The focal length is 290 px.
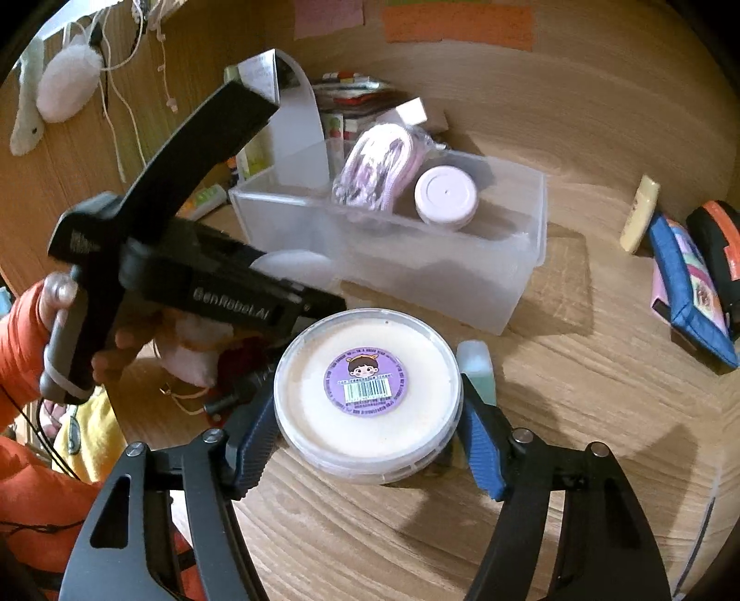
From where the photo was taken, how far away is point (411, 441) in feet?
0.262

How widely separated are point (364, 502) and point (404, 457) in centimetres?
7.5

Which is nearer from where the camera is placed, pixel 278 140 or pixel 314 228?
pixel 314 228

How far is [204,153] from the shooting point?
92mm

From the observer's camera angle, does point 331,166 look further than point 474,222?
Yes

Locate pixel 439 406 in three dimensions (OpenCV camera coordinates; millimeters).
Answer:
(24, 32, 88)

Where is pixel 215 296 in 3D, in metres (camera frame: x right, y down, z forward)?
(-0.061, -0.005, 0.106)

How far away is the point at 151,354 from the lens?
0.202 meters

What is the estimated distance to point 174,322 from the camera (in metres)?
0.140

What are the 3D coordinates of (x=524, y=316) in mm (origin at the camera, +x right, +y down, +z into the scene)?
(123, 7, 197)

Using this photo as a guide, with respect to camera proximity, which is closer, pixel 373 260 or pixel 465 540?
pixel 465 540

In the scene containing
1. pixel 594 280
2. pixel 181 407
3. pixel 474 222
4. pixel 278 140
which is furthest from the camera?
pixel 278 140

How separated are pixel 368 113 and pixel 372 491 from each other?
38.5cm

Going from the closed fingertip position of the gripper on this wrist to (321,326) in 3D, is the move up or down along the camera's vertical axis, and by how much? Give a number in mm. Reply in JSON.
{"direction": "up", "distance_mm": 29}

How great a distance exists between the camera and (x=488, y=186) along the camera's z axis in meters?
0.253

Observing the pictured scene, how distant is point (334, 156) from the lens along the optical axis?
325 millimetres

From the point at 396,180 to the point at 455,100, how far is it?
0.607 feet

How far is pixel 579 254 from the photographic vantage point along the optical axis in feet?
0.787

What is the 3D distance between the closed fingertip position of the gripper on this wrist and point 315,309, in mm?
62

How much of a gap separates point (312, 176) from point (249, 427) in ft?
0.997

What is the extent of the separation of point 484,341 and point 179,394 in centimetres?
22.7

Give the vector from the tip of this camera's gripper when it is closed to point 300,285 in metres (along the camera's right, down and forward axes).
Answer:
(-0.038, -0.049, 0.032)

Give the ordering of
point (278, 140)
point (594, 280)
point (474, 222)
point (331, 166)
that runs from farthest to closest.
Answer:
point (278, 140), point (331, 166), point (474, 222), point (594, 280)

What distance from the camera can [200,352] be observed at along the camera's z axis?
14.8cm

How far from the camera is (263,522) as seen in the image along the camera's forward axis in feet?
0.381

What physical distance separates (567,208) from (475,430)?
0.368 m

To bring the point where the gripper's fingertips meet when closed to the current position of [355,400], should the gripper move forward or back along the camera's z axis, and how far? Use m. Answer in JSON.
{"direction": "back", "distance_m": 0.037}
